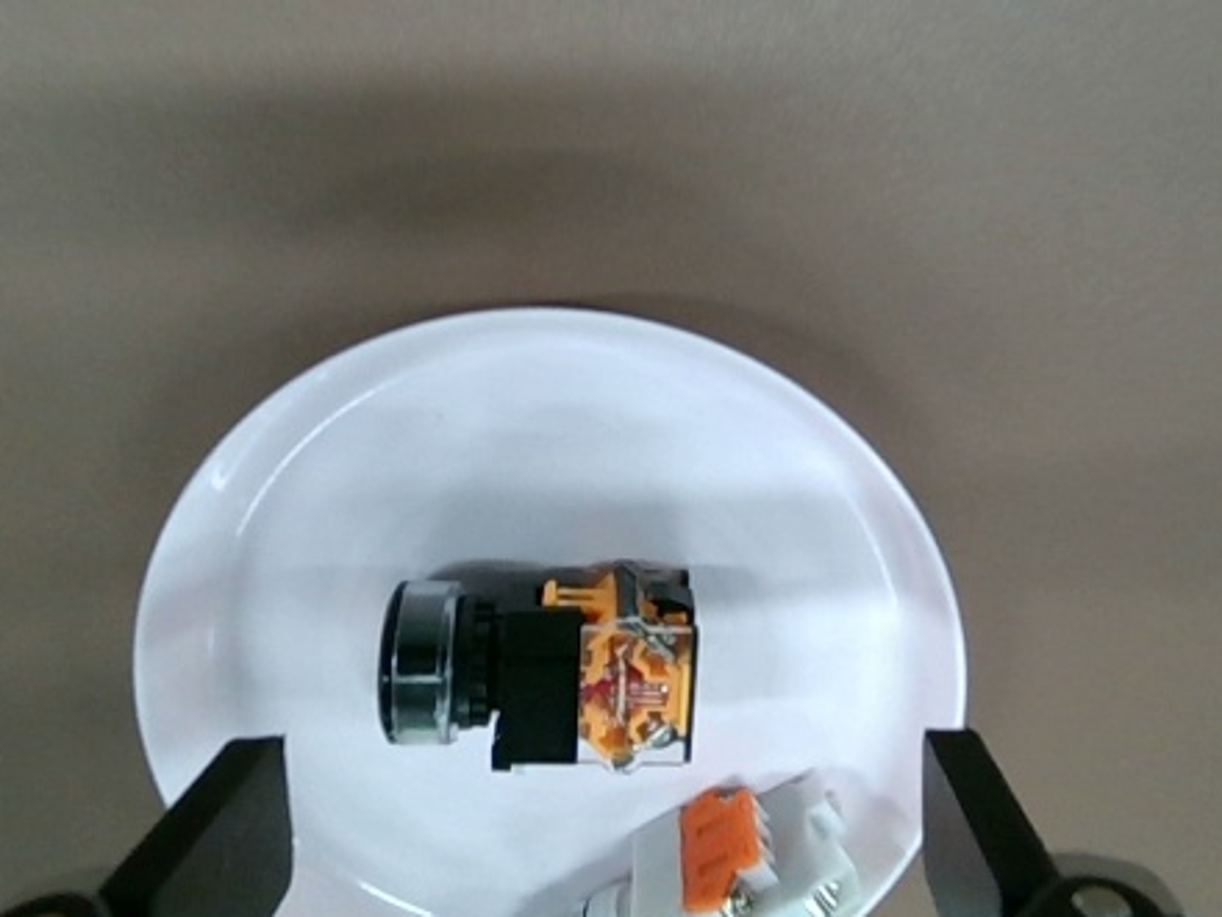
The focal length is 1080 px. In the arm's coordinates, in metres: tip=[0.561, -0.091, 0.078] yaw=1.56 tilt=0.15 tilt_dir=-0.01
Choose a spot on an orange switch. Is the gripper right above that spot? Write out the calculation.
Orange switch: at (545, 668)
Going straight down, the gripper lands at: (624, 523)
Gap right in the image ~ -0.016 m
Gap up in the image ~ -0.022 m
Image right, in the arm's axes = (cos(yaw), sin(yaw)) = (cos(1.56), sin(1.56)) = (0.011, 1.000)
Image up, in the arm's axes = (-sin(yaw), cos(yaw)) = (-1.000, 0.011)
Move = gap right * image right + gap up * image up = -0.016 * (0.011, 1.000) + (-0.022) * (-1.000, 0.011) = (0.022, -0.016) m
New position = tip + move = (0.561, -0.091) + (0.022, -0.016) = (0.583, -0.107) m
Length of the move = sqrt(0.022**2 + (-0.016)**2) = 0.027 m
Lined up (within 0.02 m)? 0.027 >= 0.02, so no
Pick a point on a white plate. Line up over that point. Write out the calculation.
White plate: at (312, 496)
Going straight down, the gripper lands at: (624, 523)
Gap right in the image ~ -0.069 m
Gap up in the image ~ 0.009 m
Image right, in the arm's axes = (cos(yaw), sin(yaw)) = (cos(1.56), sin(1.56)) = (0.011, 1.000)
Image up, in the arm's axes = (-sin(yaw), cos(yaw)) = (-1.000, 0.011)
Move = gap right * image right + gap up * image up = -0.069 * (0.011, 1.000) + 0.009 * (-1.000, 0.011) = (-0.010, -0.069) m
New position = tip + move = (0.561, -0.091) + (-0.010, -0.069) = (0.551, -0.160) m
Length of the move = sqrt((-0.010)**2 + (-0.069)**2) = 0.070 m
Lined up to begin with (within 0.02 m)? 0.070 >= 0.02, so no
